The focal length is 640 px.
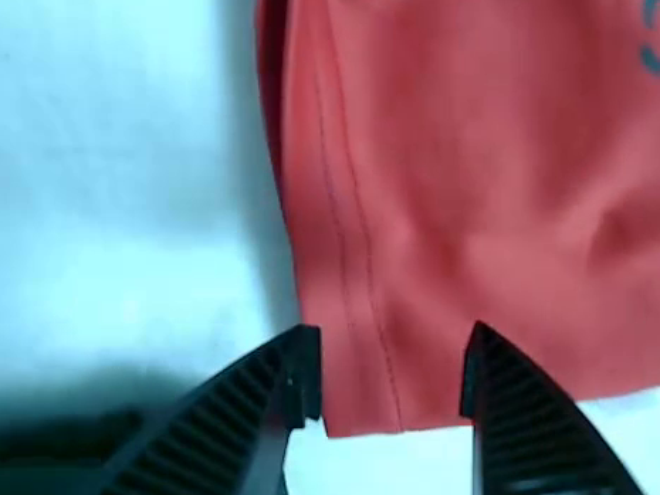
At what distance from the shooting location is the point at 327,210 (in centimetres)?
14.6

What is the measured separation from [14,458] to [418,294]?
0.354 feet

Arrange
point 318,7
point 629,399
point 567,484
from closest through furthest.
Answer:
point 567,484, point 318,7, point 629,399

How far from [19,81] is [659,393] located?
0.560ft

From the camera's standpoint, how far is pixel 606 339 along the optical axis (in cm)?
16.0

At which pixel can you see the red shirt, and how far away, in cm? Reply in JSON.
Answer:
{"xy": [493, 169], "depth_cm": 14.2}

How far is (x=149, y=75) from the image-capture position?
13.5 centimetres

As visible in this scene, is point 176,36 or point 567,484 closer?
point 567,484

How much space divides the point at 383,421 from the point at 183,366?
5.5 cm

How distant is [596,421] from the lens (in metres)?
0.171

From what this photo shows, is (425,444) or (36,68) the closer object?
(36,68)

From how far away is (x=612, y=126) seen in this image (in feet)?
0.451

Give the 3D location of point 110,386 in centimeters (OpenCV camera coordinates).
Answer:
(-5.7, 3.6, 16.8)

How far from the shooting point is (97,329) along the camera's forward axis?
16.1 cm

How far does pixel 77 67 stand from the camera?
0.440 feet

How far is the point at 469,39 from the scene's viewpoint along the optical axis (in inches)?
5.14

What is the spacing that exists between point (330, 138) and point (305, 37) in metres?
0.021

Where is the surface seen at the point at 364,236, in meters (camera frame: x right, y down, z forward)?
(0.008, -0.003, 0.149)
